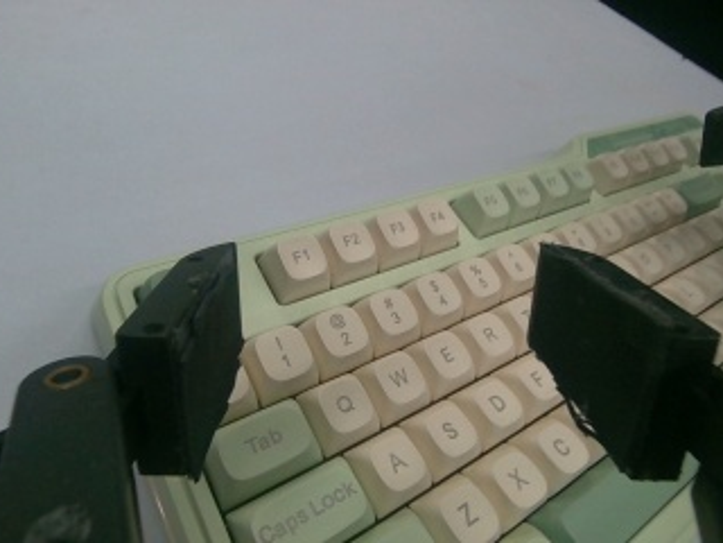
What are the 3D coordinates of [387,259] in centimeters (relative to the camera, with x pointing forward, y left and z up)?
(16.6, -0.9, 0.4)

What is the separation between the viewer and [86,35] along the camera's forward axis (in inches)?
10.23

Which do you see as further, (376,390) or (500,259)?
(500,259)

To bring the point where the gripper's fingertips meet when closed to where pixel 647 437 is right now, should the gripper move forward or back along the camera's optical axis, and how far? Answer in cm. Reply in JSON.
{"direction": "back", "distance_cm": 4.8}

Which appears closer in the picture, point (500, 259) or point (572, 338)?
point (572, 338)

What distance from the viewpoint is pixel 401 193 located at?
9.62 inches

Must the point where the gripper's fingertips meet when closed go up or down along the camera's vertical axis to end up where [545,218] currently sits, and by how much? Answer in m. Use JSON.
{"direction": "up", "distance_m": 0.024}

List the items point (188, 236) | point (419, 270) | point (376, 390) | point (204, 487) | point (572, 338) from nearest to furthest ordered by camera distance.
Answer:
point (572, 338) < point (204, 487) < point (376, 390) < point (419, 270) < point (188, 236)

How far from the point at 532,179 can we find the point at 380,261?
0.088 meters

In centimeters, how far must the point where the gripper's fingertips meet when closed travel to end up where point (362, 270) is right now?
4.8

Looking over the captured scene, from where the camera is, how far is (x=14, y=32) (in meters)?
0.245

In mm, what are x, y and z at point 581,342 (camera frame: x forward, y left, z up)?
(73, -32, -10)

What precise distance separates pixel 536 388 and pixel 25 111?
0.236 meters

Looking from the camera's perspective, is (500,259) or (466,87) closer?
(500,259)

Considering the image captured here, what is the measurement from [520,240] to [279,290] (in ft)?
0.316

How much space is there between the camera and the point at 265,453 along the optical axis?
11.5 centimetres

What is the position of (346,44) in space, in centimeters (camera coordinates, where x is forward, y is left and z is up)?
(32.9, 1.0, 15.3)

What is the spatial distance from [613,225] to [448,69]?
0.614 feet

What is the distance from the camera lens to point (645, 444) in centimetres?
6.4

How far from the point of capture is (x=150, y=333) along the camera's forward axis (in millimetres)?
74

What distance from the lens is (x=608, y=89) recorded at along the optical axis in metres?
0.396

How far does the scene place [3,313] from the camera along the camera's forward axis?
15.1 centimetres

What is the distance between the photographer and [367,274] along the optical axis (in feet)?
0.532

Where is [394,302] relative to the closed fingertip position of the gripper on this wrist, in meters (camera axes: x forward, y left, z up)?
(0.039, -0.006, -0.007)

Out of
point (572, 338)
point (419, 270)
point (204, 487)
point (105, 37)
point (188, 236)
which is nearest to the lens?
point (572, 338)

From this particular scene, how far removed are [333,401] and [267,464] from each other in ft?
0.077
